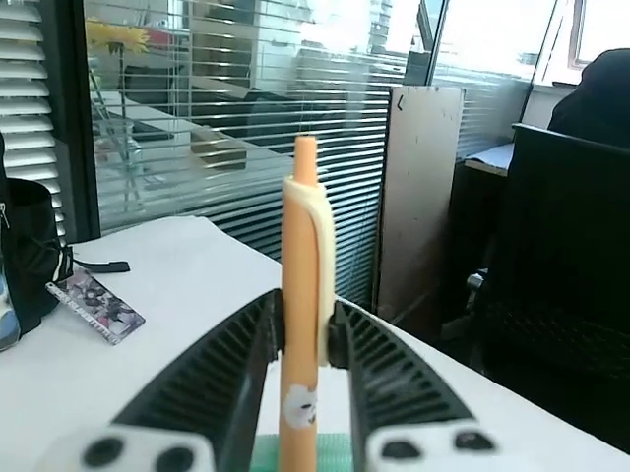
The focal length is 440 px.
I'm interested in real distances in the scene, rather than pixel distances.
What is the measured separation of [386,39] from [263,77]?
1.173 ft

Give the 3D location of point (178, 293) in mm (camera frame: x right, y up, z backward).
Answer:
(-183, -72, -558)

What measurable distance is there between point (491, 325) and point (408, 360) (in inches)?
31.15

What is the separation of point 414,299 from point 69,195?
1057mm

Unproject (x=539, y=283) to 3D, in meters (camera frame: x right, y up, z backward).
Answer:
(0.371, -0.082, -0.768)

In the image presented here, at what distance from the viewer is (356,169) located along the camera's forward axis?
1083 millimetres

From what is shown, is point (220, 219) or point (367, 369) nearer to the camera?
point (367, 369)

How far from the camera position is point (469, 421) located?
83 mm

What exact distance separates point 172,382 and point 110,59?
0.632 meters

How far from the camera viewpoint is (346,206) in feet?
3.620

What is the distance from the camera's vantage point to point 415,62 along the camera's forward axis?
1103 mm

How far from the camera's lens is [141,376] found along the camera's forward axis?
0.431m

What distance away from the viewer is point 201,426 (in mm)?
79

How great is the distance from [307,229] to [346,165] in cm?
94.9

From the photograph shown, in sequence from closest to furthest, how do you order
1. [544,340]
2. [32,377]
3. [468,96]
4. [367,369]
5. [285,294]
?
[367,369] → [285,294] → [32,377] → [544,340] → [468,96]

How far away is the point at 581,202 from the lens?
2.218 feet

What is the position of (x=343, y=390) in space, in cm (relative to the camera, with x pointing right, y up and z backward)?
(1.9, -15.9, -45.6)

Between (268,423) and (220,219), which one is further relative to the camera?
(220,219)

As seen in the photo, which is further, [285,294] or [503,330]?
[503,330]

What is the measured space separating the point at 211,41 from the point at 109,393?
0.535 meters

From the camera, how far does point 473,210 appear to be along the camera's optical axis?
157.7 centimetres

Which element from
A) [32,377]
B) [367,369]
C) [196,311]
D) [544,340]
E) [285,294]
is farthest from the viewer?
[544,340]

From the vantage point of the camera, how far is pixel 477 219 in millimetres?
1599
